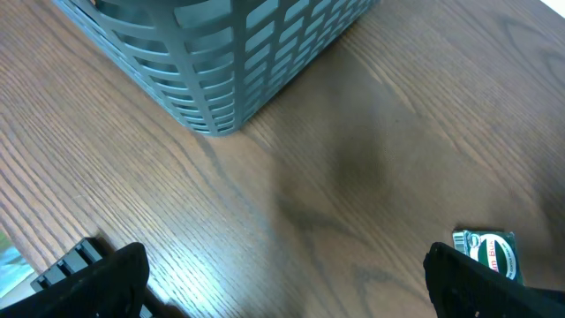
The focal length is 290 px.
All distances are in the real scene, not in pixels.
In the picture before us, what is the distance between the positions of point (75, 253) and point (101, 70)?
0.222 m

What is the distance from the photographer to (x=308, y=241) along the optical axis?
13.04 inches

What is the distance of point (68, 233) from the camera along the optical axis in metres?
0.305

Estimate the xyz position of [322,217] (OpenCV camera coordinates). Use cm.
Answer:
(4.4, 6.9, 34.0)

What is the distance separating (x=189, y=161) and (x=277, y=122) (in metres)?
0.118

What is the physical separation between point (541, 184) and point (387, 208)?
22.6 cm

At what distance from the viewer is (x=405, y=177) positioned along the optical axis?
0.367 meters

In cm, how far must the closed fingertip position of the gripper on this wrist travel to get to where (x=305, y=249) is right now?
24.4

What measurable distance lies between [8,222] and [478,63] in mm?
637

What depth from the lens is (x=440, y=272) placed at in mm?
86

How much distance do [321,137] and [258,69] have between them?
0.541 feet

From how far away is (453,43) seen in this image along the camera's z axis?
1.429 ft

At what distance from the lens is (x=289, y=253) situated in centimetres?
32.5

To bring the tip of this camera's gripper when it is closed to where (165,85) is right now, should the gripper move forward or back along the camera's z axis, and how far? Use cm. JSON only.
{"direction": "forward", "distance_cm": 11.0}

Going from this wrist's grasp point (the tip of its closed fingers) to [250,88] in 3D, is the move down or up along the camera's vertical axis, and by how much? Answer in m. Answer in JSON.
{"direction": "up", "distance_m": 0.095}

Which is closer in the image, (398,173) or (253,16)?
(253,16)

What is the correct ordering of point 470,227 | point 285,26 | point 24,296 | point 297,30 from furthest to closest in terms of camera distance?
point 470,227 > point 24,296 > point 297,30 > point 285,26

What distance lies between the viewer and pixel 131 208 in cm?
31.9

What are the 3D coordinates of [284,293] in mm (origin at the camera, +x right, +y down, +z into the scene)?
(-1, 147, 313)

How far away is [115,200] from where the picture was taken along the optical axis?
1.049ft

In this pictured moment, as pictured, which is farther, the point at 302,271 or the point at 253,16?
the point at 302,271

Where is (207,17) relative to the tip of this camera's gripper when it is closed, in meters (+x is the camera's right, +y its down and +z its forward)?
(-0.038, -0.104, 0.046)

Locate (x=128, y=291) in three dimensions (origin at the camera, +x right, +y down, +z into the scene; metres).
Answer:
(-0.048, 0.040, 0.087)

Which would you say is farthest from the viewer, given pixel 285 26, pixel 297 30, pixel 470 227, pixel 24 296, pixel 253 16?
pixel 470 227

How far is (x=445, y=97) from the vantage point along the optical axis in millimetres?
407

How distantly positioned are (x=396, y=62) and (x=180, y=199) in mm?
349

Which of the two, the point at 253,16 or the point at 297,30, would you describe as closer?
the point at 253,16
